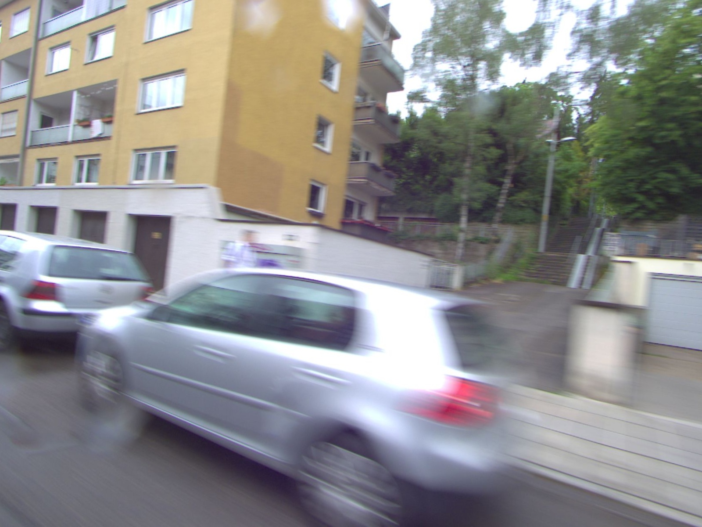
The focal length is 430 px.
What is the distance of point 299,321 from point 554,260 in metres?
21.6

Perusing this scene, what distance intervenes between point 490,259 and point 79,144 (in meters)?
19.9

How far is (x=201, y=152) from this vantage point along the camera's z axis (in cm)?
1571

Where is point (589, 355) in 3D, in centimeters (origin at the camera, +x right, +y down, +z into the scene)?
(340, 126, 602)

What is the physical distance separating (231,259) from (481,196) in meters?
18.5

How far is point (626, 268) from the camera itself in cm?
1499

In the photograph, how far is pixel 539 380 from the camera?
6.65m

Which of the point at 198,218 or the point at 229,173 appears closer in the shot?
the point at 198,218

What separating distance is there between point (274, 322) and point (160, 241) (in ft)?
33.1

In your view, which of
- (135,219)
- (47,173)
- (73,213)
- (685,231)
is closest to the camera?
(135,219)

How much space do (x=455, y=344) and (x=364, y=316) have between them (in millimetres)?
1222

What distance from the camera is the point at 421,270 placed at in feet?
43.5

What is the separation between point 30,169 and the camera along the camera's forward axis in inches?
930

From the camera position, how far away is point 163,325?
3.59 m

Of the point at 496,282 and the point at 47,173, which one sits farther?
the point at 47,173

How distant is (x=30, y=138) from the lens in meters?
24.1

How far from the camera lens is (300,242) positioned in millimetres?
9017

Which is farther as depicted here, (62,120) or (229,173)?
(62,120)

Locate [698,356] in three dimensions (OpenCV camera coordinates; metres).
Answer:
(11.04, 2.84, 13.26)

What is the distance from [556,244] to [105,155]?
2534 centimetres

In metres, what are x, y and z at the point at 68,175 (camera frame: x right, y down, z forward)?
(-13.49, -4.05, 21.36)

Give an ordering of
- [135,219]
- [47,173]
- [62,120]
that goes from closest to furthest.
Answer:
[135,219] < [47,173] < [62,120]

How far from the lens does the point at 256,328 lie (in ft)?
9.88
